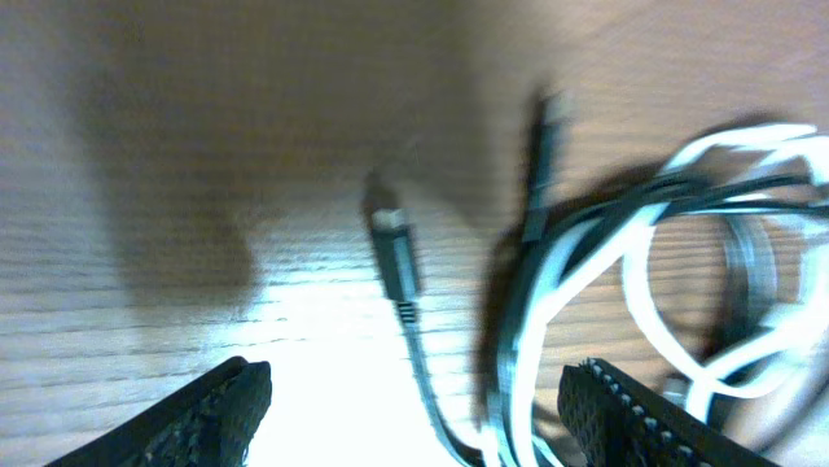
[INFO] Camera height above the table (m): 0.111
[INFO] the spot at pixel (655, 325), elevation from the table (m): 0.000
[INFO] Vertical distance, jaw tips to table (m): 0.033
